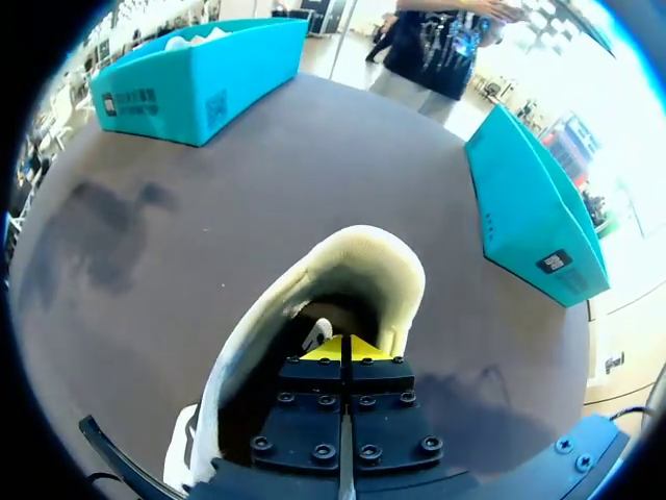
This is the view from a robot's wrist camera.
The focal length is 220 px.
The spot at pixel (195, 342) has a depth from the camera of 136mm.
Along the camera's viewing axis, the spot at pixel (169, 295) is 142mm out.
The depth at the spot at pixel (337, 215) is 223mm.
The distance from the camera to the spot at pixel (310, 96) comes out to 316mm.
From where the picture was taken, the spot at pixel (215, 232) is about 178mm away.
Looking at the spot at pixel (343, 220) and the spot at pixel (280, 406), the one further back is the spot at pixel (343, 220).
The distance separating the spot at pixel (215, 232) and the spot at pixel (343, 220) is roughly 128mm.
